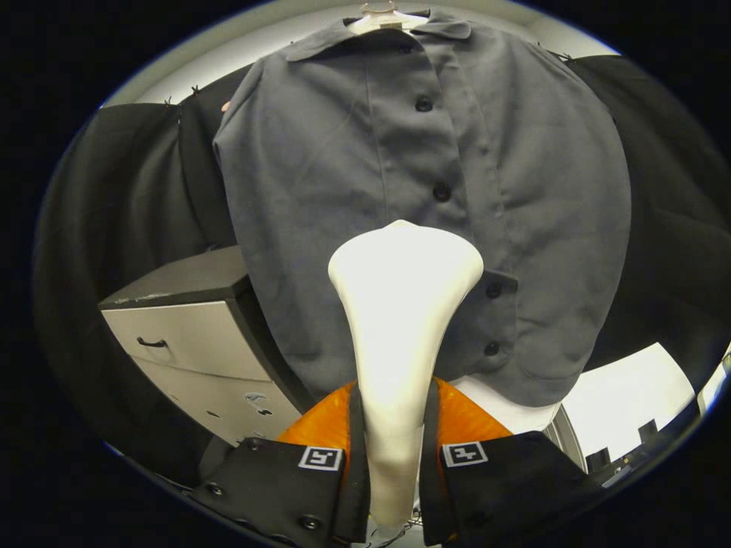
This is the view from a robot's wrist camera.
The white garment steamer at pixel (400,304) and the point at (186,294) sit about 29.6cm from each other.
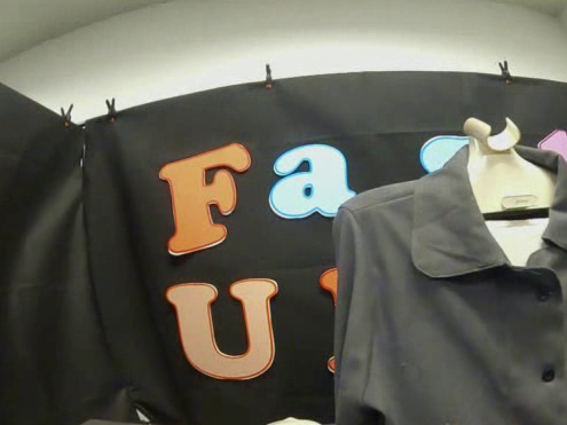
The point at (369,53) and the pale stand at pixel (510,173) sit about 146.2cm from each other.
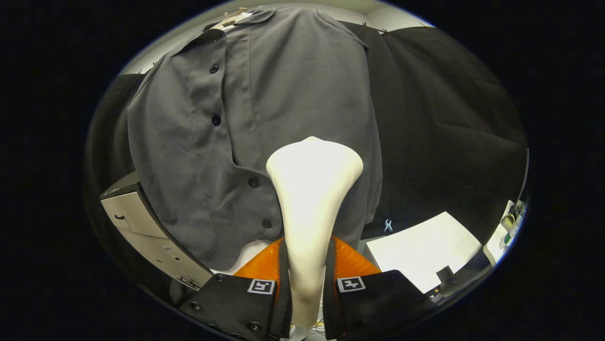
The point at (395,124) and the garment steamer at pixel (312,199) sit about 99.9cm from each other.
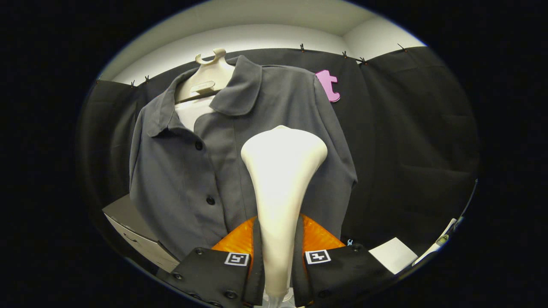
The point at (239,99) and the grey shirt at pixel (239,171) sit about 12.3cm from each other.
